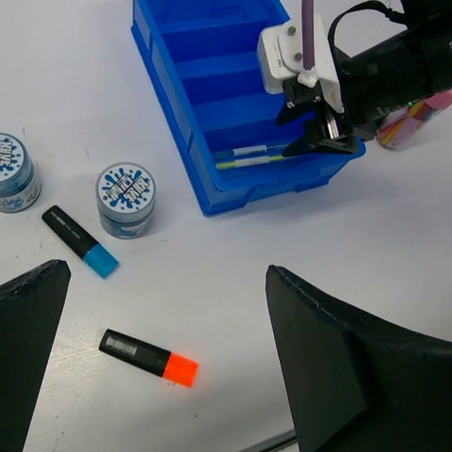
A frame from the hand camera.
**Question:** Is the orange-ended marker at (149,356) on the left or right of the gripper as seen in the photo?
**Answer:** Left

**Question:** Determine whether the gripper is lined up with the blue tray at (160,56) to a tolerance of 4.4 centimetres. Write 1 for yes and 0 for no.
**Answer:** 0

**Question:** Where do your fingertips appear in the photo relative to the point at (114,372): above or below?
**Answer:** Above

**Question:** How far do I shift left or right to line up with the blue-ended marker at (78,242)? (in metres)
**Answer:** 0.110 metres left

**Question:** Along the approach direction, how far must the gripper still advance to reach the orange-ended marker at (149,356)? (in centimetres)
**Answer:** 5.9 centimetres

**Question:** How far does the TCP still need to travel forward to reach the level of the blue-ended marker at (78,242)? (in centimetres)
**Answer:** 17.1 centimetres

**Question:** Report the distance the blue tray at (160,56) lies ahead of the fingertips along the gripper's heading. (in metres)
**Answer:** 0.368 metres

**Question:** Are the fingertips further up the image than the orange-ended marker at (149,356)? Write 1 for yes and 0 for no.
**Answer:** 1

